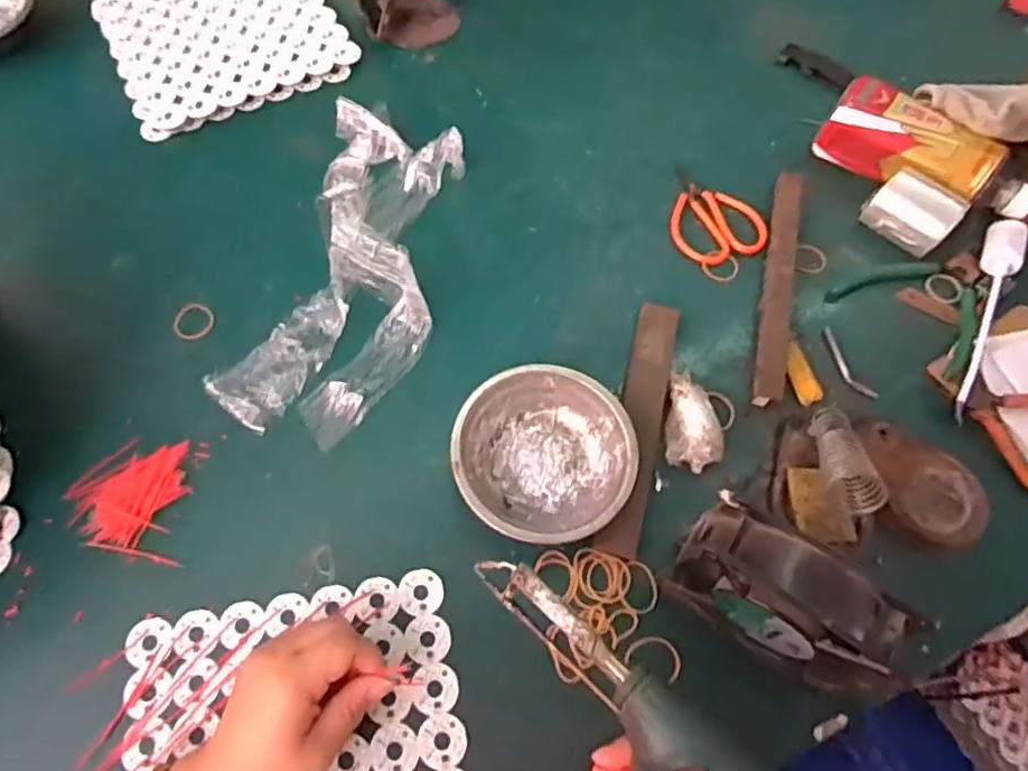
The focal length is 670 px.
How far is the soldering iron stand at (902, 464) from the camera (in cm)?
46.7
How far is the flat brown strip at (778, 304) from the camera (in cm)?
57.4
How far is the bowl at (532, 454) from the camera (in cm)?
49.1
